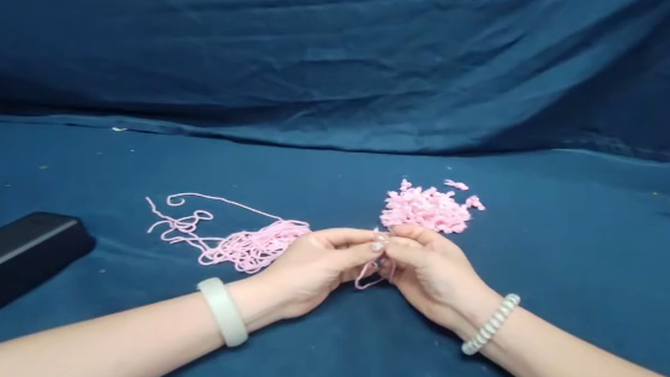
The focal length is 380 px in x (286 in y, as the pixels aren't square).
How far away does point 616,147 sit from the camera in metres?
0.665

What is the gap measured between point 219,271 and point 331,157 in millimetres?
337

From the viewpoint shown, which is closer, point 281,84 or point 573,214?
point 573,214

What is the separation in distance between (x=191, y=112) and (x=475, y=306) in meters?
0.732

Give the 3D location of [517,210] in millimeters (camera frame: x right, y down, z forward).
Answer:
(246, 40, 489)

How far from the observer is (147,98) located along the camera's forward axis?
2.385ft

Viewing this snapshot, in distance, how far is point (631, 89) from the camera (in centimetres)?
57.0

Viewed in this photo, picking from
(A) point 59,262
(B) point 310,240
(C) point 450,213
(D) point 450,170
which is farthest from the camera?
(D) point 450,170

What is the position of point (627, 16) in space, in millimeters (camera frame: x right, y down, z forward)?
(424, -332, 491)

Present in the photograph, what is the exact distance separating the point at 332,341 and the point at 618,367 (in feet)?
0.640

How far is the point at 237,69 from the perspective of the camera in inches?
25.51

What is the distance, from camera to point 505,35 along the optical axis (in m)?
0.548

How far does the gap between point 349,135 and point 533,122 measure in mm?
326

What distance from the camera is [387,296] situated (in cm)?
35.0

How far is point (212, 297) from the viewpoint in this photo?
0.959ft

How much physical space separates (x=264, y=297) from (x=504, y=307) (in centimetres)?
17.6

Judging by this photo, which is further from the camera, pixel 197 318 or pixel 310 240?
pixel 310 240

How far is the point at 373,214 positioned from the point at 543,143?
0.427m

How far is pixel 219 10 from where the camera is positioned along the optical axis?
1.884ft

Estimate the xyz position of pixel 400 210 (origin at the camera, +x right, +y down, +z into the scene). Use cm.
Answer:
(8.3, 3.6, 47.2)

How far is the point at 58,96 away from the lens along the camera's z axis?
74.5 centimetres

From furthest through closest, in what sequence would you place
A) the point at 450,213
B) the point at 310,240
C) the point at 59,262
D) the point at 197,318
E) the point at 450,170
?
the point at 450,170 → the point at 450,213 → the point at 59,262 → the point at 310,240 → the point at 197,318

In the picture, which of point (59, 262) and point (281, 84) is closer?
point (59, 262)
